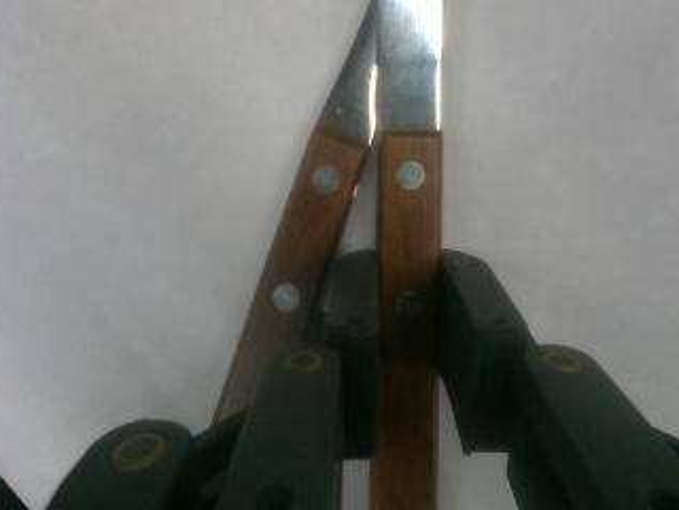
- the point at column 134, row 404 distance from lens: 119 mm
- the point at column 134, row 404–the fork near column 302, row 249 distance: 66 mm
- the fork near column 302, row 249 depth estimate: 88 mm
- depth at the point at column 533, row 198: 107 mm
